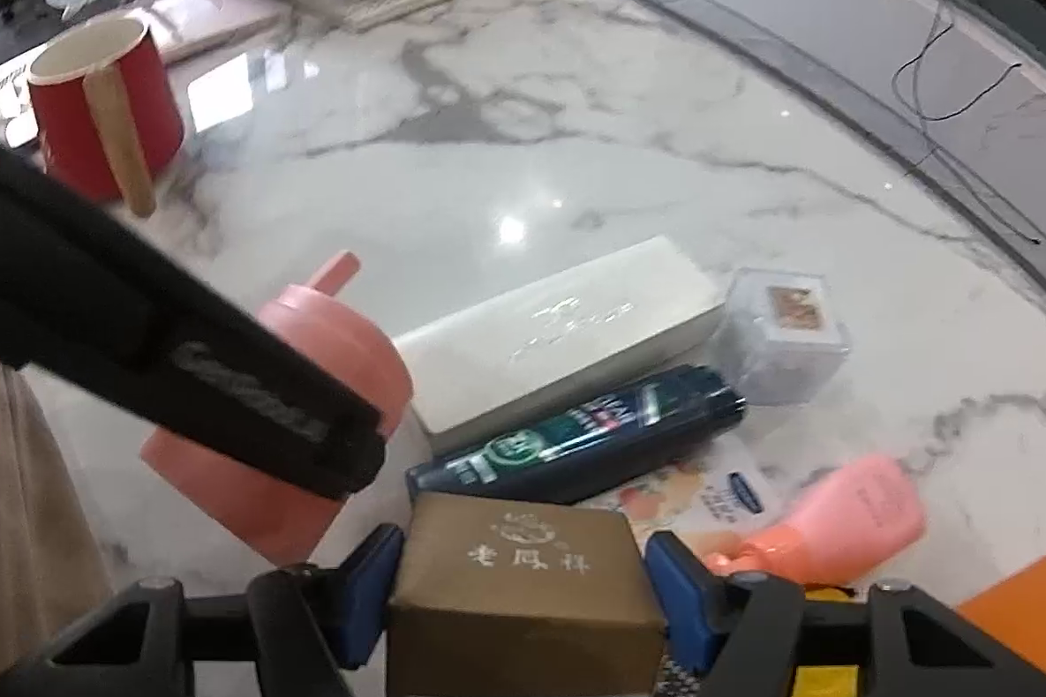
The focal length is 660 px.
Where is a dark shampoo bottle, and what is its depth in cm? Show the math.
Location: (583, 433)
Edge pixels: (564, 409), (596, 494)
Size in the image = √((596 - 564)² + (494 - 409)²) = 91 px
Physical size ≈ 3.6 cm
Distance = focal length · physical size / size in the image = 660 · 3.6 / 91 = 26.1 cm
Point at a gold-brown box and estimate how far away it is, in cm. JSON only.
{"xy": [524, 603], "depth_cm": 11.8}
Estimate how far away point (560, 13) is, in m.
0.534
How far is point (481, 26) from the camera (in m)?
0.502
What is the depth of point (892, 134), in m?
1.338
